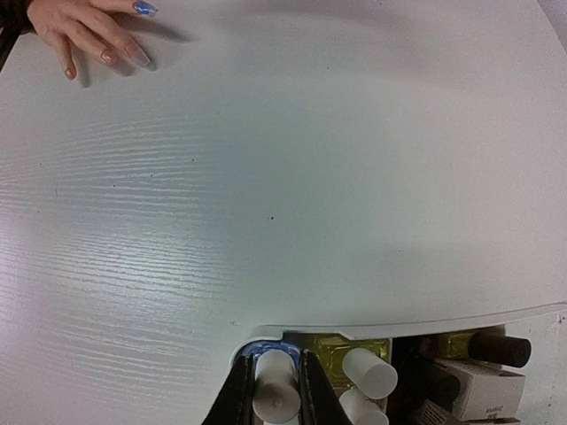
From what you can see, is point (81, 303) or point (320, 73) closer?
point (81, 303)

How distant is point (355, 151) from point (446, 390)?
0.152m

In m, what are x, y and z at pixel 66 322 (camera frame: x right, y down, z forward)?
(-0.146, 0.076, 0.167)

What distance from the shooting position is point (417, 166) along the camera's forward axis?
7.68 inches

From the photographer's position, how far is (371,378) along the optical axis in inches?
4.14

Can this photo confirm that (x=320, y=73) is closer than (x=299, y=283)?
No

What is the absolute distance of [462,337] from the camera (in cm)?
13.7

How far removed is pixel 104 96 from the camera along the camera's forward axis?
0.669 ft

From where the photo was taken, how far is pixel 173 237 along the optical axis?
7.15 inches

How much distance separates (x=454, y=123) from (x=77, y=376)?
1.101 ft

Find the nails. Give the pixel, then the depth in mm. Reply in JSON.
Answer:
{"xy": [108, 56], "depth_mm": 187}

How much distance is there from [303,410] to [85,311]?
16.9cm

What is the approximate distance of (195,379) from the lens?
0.163m

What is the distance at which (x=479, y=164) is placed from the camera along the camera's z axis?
0.648ft

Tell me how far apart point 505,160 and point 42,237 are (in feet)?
1.202

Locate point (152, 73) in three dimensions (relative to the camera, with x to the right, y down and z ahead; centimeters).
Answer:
(-9.7, -10.9, 20.8)

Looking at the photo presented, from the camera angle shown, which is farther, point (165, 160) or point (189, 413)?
point (165, 160)

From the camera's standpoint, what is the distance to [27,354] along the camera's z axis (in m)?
0.159
